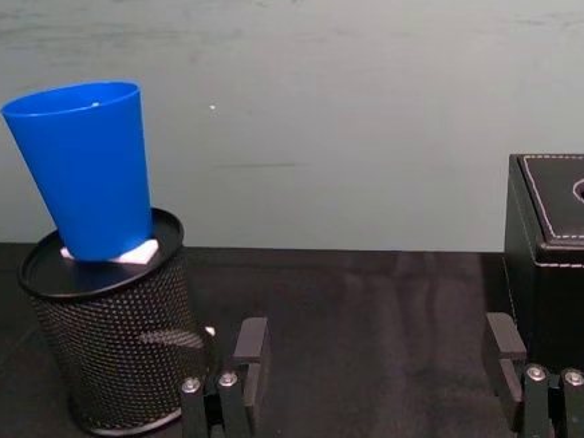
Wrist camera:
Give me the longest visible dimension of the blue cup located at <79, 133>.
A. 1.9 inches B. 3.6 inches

B

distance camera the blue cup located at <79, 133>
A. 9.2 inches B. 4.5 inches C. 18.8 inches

A

